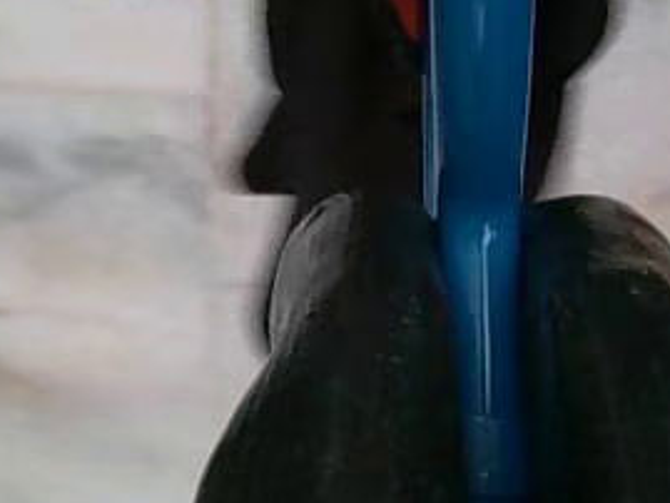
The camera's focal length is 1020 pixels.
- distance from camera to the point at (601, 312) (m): 0.07
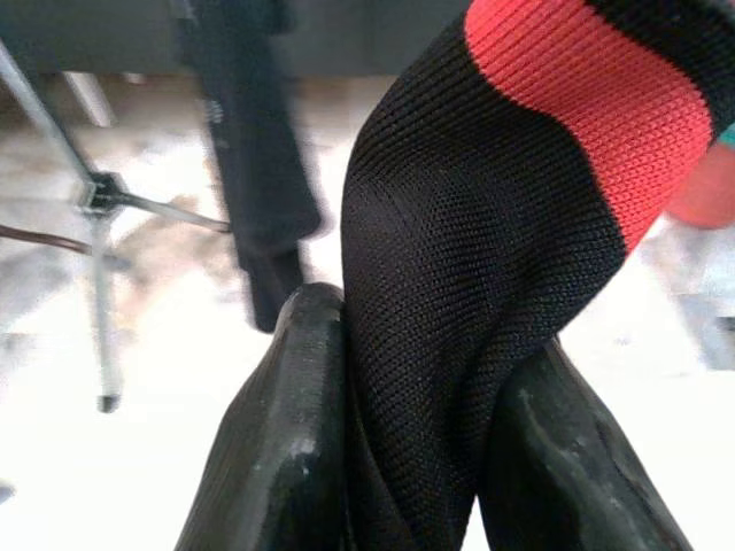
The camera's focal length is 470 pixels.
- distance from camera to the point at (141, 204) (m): 0.76
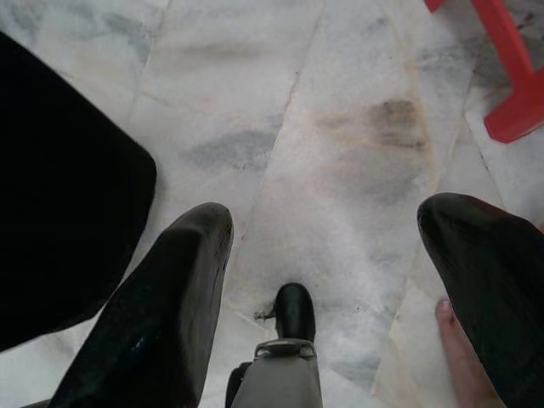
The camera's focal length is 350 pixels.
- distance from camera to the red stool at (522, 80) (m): 0.54
